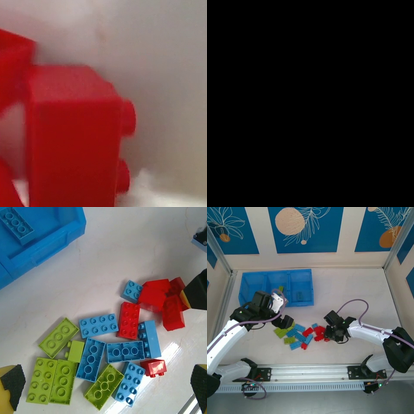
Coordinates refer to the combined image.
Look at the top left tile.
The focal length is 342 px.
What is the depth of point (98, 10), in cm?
9.3
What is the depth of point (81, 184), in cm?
7.7
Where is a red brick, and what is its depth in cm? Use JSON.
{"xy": [71, 163], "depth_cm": 7.4}
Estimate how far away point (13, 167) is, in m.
0.117
